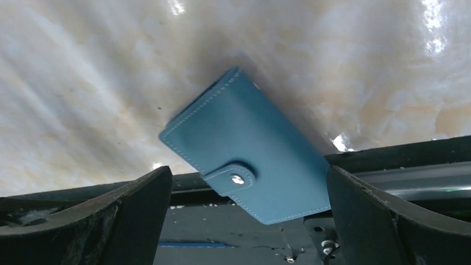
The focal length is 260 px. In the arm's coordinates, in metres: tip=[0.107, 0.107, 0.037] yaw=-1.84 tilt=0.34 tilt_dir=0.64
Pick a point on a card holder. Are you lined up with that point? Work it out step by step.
Card holder: pixel (231, 134)
Spot straight below the gripper: (252, 160)
Error right in the picture ≈ -0.011 m
Error up in the picture ≈ 0.018 m
Picture right, in the arm's axes = (cos(yaw), sin(yaw)) = (cos(-1.84), sin(-1.84)) = (-0.266, -0.964)
Picture up, in the arm's axes = (-sin(yaw), cos(yaw)) = (0.964, -0.266)
Move = error right · picture right + error up · picture up = -0.011 · (-0.266, -0.964) + 0.018 · (0.964, -0.266) = (0.020, 0.006) m
Target = tip + move = (0.107, 0.107) + (0.020, 0.006) = (0.127, 0.113) m
Distance to move = √(0.020² + 0.006²) = 0.021 m
Lined up (within 0.02 m)? 0.021 ≥ 0.02, so no
